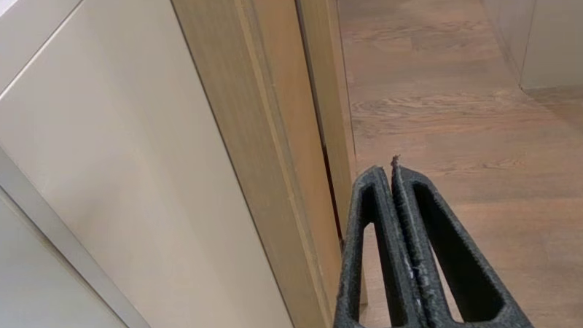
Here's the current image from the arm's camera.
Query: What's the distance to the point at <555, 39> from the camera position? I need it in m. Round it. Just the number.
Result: 1.30
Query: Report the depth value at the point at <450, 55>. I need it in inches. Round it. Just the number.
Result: 65
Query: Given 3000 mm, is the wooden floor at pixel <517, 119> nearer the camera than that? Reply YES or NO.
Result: YES.
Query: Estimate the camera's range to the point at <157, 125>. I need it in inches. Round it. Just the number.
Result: 10
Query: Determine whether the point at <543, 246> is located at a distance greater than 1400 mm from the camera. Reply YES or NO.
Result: NO.
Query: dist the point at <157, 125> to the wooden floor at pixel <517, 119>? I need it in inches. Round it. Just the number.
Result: 52
